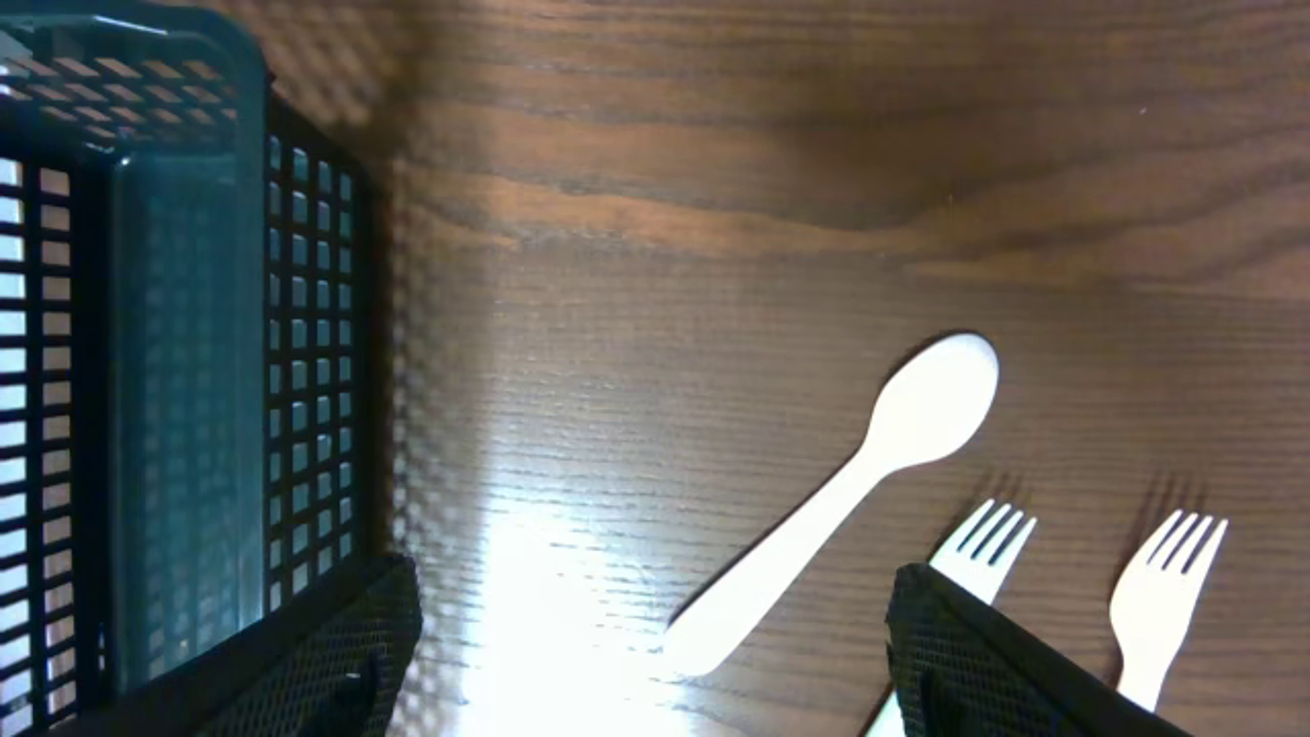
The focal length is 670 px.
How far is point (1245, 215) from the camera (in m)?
0.224
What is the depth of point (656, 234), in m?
0.239
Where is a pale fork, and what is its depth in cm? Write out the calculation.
Pixel: (1157, 590)
Edges: (1117, 588), (1189, 616)
Apparent size = √((1189 − 1117)² + (616 − 588)²) = 77 px
Actual size ≈ 2.5 cm
Distance = focal length × actual size / apparent size = 670 × 2.5 / 77 = 21.8 cm
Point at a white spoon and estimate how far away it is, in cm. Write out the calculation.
Pixel: (934, 400)
Edges: (664, 647), (994, 350)
Apparent size = √((994 − 664)² + (647 − 350)²) = 444 px
Actual size ≈ 16.0 cm
Distance = focal length × actual size / apparent size = 670 × 16.0 / 444 = 24.1 cm
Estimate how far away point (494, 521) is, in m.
0.249
